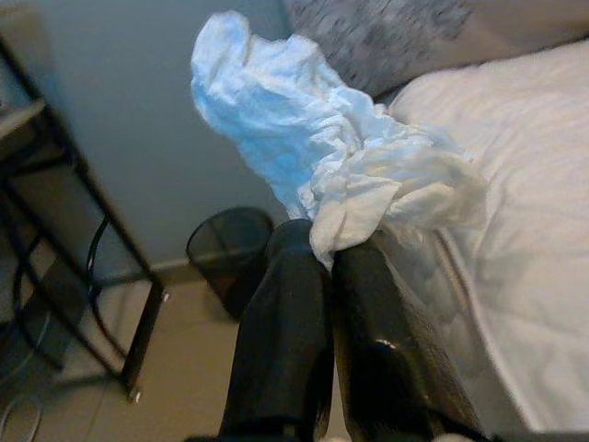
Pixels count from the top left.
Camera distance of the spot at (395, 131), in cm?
10.8 cm

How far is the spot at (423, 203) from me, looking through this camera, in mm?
88 mm

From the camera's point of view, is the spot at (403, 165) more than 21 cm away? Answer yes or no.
no

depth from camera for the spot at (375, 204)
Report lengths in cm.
8.1 cm

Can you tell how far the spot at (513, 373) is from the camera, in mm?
331 mm

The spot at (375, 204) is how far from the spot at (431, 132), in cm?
4.0 cm

